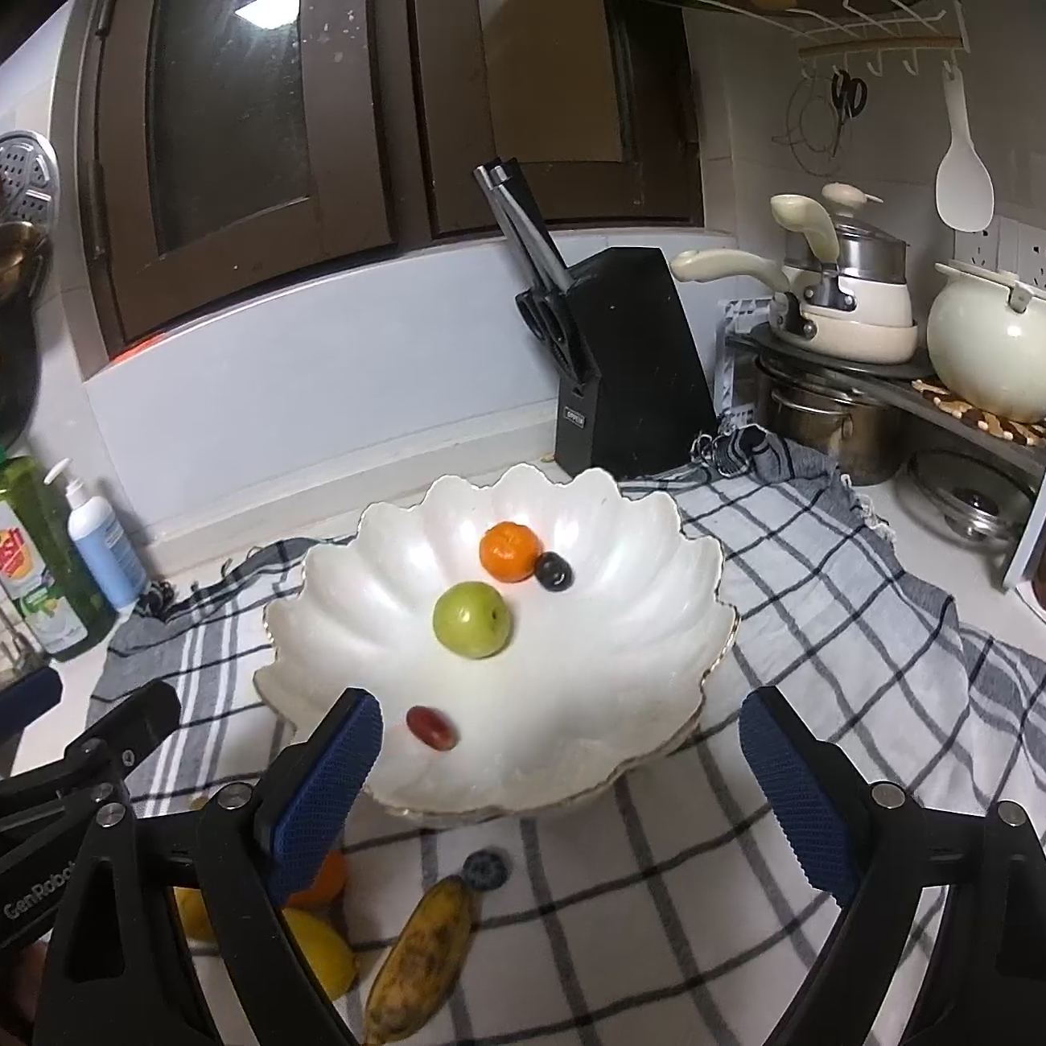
Does the green apple measure under 30 mm across? no
Which way across the photo must the white scalloped bowl at pixel [595, 684] be dragged so that it reaches the banana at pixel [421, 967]? Answer right or left. left
On screen, relative to the green apple, is the banana up or down? down
